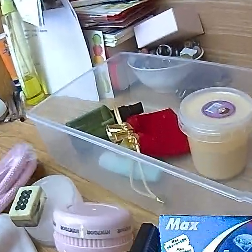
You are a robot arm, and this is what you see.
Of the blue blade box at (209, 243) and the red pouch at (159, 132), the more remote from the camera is the red pouch.
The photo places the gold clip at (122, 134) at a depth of 285 mm.
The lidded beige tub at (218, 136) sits 199 mm from the camera.
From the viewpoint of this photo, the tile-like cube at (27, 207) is 212 mm away.
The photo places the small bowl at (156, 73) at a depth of 349 mm.
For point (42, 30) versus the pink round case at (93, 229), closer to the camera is the pink round case at (93, 229).
